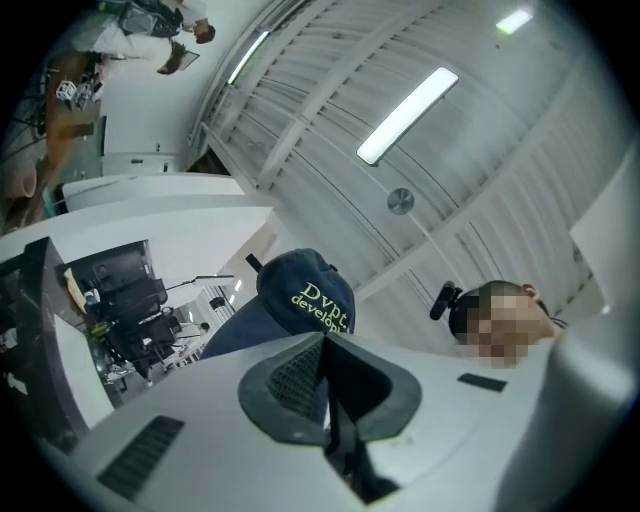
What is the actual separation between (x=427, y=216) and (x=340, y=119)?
146.2 cm

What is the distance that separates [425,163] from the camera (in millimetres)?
1148

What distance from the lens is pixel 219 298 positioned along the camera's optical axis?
5.667 m

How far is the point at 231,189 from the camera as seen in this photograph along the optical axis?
2157mm

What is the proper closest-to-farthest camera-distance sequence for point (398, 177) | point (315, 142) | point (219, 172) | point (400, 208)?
point (400, 208), point (398, 177), point (315, 142), point (219, 172)

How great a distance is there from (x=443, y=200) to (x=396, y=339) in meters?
1.746

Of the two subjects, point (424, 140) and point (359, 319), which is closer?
point (424, 140)

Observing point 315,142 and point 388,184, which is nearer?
point 388,184

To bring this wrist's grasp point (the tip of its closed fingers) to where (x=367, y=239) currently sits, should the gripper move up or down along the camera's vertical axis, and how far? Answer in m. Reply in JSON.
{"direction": "up", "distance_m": 0.254}

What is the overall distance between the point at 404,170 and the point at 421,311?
5.101ft

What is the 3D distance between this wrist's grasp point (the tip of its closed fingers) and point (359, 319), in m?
1.732

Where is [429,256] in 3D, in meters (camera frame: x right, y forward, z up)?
(1.095, 1.367, 0.010)

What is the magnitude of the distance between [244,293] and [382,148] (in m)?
6.486

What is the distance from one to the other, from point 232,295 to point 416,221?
7287mm

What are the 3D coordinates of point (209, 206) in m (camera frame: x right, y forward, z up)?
(-1.037, 1.157, 0.468)

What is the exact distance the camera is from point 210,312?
16.411 feet

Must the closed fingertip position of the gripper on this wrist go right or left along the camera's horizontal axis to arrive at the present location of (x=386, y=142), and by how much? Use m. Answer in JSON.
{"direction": "right", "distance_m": 0.506}

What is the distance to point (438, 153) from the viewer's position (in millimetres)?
1057

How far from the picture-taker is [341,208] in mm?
1692

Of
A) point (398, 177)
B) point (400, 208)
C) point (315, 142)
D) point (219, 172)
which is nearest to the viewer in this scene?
point (400, 208)

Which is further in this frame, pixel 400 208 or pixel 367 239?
pixel 367 239

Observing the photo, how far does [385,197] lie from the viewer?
56.56 inches

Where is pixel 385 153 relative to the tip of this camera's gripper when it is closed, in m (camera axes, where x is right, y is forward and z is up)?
(0.504, 0.933, 0.907)

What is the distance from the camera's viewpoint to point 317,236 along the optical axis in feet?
6.341

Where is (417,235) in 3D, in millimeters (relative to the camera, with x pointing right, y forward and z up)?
(957, 1378, 223)

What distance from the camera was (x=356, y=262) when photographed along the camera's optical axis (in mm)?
1769

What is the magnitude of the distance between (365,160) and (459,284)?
154.8 cm
